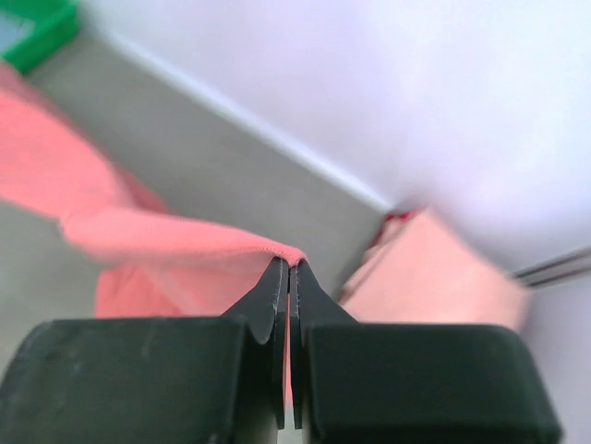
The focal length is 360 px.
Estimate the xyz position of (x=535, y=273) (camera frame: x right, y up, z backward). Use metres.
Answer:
(0.418, -0.091, -0.628)

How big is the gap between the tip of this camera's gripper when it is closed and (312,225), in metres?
0.512

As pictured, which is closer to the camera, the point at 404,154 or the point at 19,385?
the point at 19,385

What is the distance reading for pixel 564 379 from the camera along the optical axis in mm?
478

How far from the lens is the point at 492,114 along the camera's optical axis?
1.495 ft

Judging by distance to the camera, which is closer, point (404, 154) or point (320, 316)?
point (320, 316)

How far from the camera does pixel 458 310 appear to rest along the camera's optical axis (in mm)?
554

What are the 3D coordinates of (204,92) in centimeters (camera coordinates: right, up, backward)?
(-18.3, 25.6, -71.4)

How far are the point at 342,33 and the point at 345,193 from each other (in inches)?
11.83

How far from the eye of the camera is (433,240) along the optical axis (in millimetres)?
593

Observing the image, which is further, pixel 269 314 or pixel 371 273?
pixel 371 273

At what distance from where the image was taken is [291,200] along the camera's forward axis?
0.672m

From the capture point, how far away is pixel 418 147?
558 millimetres

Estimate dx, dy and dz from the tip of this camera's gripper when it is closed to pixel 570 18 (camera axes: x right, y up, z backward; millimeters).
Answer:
(264, 212, -194)

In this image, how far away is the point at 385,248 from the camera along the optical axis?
0.589 m

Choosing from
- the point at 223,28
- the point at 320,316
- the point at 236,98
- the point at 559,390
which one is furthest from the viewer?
the point at 236,98

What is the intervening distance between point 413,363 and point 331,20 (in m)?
0.516

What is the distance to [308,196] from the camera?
68.4 cm

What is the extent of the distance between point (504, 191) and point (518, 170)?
0.047m

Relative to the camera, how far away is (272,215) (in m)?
0.653

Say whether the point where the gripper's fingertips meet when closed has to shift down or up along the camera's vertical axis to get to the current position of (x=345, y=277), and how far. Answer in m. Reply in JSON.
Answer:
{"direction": "down", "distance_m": 0.080}

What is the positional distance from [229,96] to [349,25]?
30.5 centimetres

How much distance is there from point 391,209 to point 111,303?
510 millimetres

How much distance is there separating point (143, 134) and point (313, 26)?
369 millimetres

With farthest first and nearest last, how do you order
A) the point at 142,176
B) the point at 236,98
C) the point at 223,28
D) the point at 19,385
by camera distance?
the point at 236,98
the point at 142,176
the point at 223,28
the point at 19,385

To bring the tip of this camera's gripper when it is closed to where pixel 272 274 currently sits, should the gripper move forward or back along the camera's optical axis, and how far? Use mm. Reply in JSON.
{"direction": "back", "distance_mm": 30}

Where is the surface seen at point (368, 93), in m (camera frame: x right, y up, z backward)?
(0.105, 0.187, -0.528)
